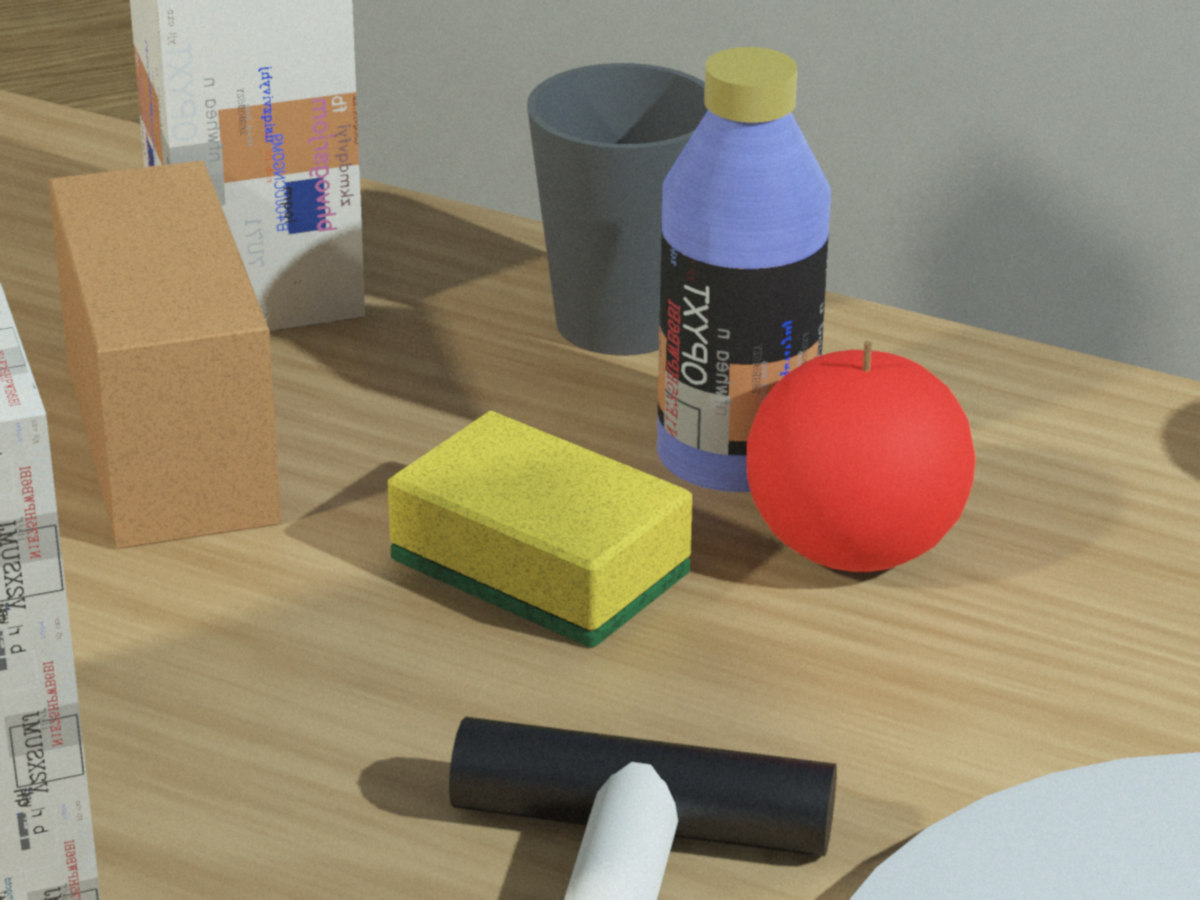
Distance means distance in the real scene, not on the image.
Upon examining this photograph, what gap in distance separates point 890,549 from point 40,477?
34.7 centimetres

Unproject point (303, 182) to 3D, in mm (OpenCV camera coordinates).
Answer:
(-109, -98, 1061)

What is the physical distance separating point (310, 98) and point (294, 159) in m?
0.025

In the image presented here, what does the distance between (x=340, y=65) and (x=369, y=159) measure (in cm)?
53.9

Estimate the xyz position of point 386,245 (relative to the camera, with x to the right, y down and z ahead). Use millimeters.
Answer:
(-85, -81, 1148)

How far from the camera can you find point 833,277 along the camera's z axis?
1.478 metres

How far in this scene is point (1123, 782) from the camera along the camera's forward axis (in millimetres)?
842

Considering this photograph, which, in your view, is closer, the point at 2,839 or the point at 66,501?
the point at 2,839

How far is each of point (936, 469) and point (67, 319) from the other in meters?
0.323

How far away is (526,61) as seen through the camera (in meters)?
1.499

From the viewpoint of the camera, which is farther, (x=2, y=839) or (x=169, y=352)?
(x=169, y=352)

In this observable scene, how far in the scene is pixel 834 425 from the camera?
0.919 m

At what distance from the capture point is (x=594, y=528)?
0.921 meters

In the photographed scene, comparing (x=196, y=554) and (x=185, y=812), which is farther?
(x=196, y=554)

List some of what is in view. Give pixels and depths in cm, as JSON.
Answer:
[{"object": "box", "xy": [166, 353], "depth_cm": 93.3}, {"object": "hammer", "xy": [639, 797], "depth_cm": 81.9}]

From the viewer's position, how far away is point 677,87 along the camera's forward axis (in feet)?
3.517

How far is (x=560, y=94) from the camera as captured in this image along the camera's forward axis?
3.509ft

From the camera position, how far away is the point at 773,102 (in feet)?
3.070
